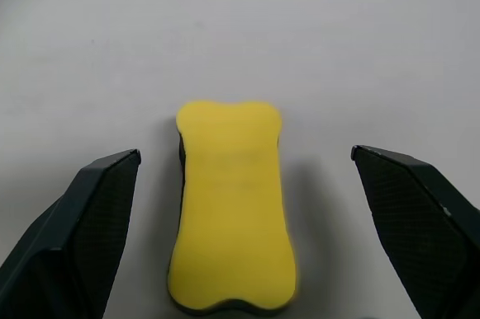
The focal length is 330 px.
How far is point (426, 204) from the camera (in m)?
0.068
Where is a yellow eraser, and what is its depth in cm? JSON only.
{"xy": [233, 257], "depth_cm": 9.2}
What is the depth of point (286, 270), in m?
0.090
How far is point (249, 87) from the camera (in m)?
0.147
